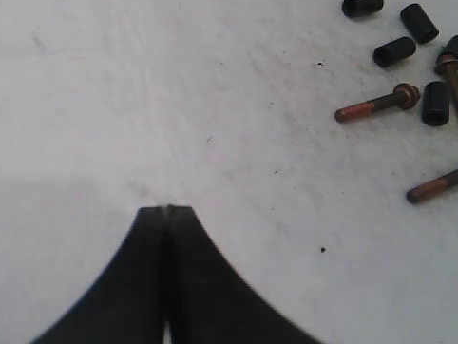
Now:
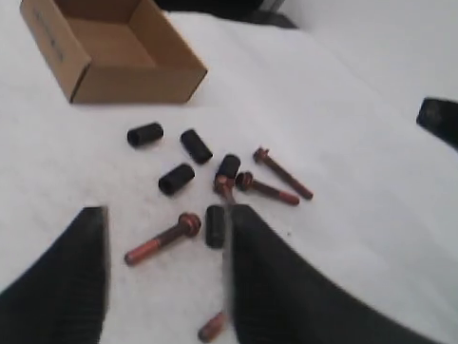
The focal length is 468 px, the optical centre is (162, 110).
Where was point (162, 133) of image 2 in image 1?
[381, 5]
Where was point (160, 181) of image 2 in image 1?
[375, 51]
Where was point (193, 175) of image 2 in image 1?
[414, 50]
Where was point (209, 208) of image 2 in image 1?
[429, 85]
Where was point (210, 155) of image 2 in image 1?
[436, 32]
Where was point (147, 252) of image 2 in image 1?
[360, 112]
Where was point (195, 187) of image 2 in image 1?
[413, 64]
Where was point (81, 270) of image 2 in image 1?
on the gripper
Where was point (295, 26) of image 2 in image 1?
out of view
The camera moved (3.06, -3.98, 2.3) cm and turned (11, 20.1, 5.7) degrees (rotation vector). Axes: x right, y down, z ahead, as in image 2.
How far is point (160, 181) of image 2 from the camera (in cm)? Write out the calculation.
Match in image 1: (375, 51)
Lens distortion: small
Corrected for the turn = (375, 51) rotated by (-11, -20.1, -5.7) degrees = (195, 132)
Shift in y = 132 - 181 = -49 px
Pixels from centre = 132 - 110 = 22 px
Depth = (focal length * move down - pixels from centre * move ahead) / shift = (468 * (-3.98) - 22 * 2.3) / (-49) = (-1862.64 - 50.6) / (-49) = -1913.24 / (-49) = 39.0 cm
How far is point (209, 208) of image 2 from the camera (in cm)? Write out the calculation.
Match in image 1: (429, 85)
Lens distortion: small
Corrected for the turn = (429, 85) rotated by (-11, -20.1, -5.7) degrees = (243, 158)
Shift in y = 158 - 208 = -50 px
Pixels from centre = 158 - 110 = 48 px
Depth = (focal length * move down - pixels from centre * move ahead) / shift = (468 * (-3.98) - 48 * 2.3) / (-50) = (-1862.64 - 110.4) / (-50) = -1973.04 / (-50) = 39.5 cm
